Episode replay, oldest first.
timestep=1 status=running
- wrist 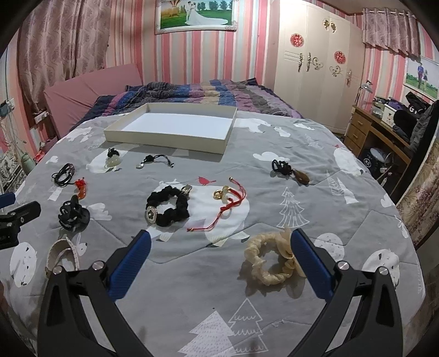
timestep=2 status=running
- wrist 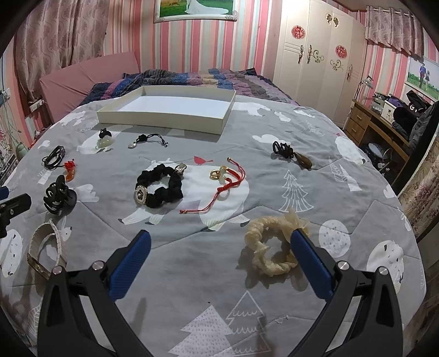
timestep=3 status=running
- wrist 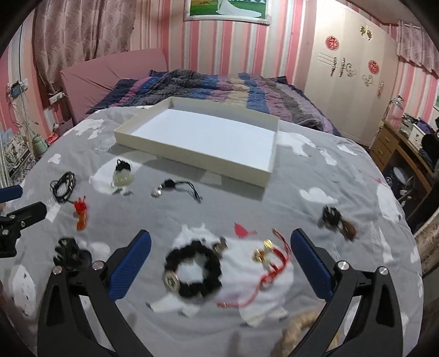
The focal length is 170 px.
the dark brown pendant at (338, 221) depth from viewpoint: 215 mm
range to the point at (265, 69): 2256 mm
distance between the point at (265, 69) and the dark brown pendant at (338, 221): 2825 mm
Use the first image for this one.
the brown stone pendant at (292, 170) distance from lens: 306 mm
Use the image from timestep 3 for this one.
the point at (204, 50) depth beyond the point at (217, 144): 1821 mm
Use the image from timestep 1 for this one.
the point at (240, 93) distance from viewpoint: 1735 mm
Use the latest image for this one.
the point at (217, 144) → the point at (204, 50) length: 2759 mm
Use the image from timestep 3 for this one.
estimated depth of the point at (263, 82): 1887 mm
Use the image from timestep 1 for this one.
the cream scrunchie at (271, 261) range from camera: 180 mm
